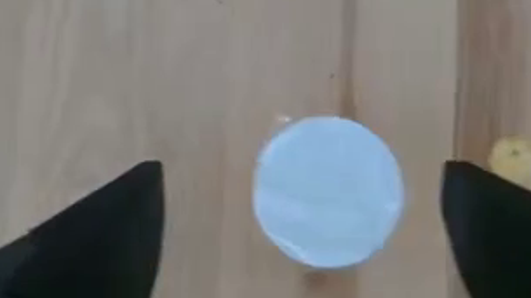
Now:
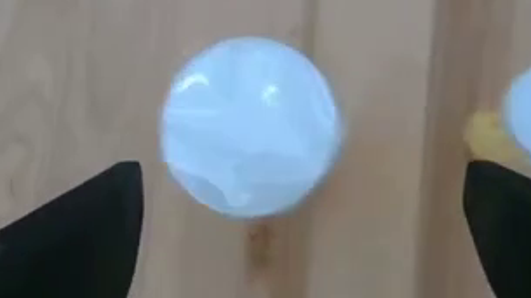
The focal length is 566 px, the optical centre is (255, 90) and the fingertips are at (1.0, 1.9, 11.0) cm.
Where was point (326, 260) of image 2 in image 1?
[373, 278]
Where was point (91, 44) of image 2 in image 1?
[147, 91]
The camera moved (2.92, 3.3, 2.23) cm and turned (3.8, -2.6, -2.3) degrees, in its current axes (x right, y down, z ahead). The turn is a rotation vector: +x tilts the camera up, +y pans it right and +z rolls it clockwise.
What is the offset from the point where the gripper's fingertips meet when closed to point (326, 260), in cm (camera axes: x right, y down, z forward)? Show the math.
Same point in image 1: (373, 278)
Lens distortion: small
With the camera's turn undone = (373, 278) rotated by (-3.8, 2.6, 2.3) degrees = (395, 328)
Disparity in x = 395 - 326 = 69 px
Pixels from centre = 395 - 255 = 140 px
Depth = (focal length · move right - pixels from centre · move ahead) / disparity = (566 · 2.92 - 140 · 2.23) / 69 = (1652.72 - 312.2) / 69 = 1340.52 / 69 = 19.4 cm
Right of the camera = (x - centre x) · depth / focal length = (326 - 255) · 19.4 / 566 = 2.4 cm
Down from the camera = (y - centre y) · depth / focal length = (260 - 90) · 19.4 / 566 = 5.8 cm
Offset = (right, down, depth) - fingertips = (2.4, 5.8, 19.4) - (1.0, 1.9, 11.0) = (1.4, 3.9, 8.4) cm
If I closed now, would that point be between the fingertips? no
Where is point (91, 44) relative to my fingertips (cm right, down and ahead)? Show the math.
Same point in image 1: (147, 91)
Lens distortion: small
With the camera's turn undone = (147, 91) rotated by (-3.8, 2.6, 2.3) degrees = (173, 125)
Disparity in x = 173 - 91 = 82 px
Pixels from centre = 173 - 255 = -82 px
Depth = (focal length · move right - pixels from centre · move ahead) / disparity = (566 · 2.92 - (-82) · 2.23) / 82 = (1652.72 - (-182.86)) / 82 = 1835.58 / 82 = 22.4 cm
Right of the camera = (x - centre x) · depth / focal length = (91 - 255) · 22.4 / 566 = -6.5 cm
Down from the camera = (y - centre y) · depth / focal length = (44 - 90) · 22.4 / 566 = -1.8 cm
Offset = (right, down, depth) - fingertips = (-6.5, -1.8, 22.4) - (1.0, 1.9, 11.0) = (-7.5, -3.7, 11.4) cm
If I closed now, would that point be between the fingertips? no
